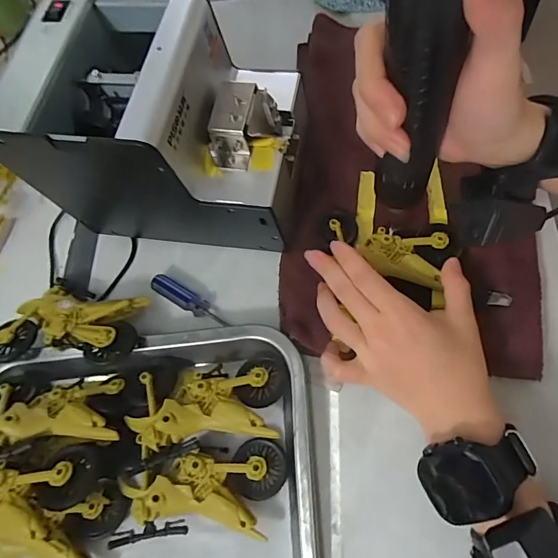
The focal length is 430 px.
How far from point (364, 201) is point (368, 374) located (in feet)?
0.485

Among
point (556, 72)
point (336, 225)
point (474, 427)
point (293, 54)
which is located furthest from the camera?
point (556, 72)

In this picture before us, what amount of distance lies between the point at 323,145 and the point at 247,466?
0.267 metres

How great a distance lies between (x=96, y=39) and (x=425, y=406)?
1.143ft

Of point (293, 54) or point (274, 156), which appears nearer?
point (274, 156)

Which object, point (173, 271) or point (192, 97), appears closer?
point (192, 97)

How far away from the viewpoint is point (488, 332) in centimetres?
30.0

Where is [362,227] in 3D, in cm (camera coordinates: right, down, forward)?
(7.1, -4.4, 35.0)

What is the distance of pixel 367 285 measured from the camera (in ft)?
0.970

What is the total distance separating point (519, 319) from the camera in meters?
0.300

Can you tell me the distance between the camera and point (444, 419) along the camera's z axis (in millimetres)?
256

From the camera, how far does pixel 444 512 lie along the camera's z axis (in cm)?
24.7

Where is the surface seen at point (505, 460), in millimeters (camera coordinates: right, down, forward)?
(124, 99, 227)

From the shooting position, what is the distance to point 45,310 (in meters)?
0.360

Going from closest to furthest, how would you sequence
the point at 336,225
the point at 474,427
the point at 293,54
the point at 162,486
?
the point at 474,427
the point at 162,486
the point at 336,225
the point at 293,54

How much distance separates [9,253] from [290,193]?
0.273m

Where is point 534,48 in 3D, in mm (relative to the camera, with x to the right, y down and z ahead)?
(939, -847, 1448)

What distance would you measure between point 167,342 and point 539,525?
26.3cm

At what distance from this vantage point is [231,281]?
36.7 cm

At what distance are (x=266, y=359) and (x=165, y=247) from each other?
14.0 centimetres

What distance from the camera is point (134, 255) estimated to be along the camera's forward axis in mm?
391

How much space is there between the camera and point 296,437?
0.973 feet

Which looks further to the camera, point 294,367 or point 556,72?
point 556,72
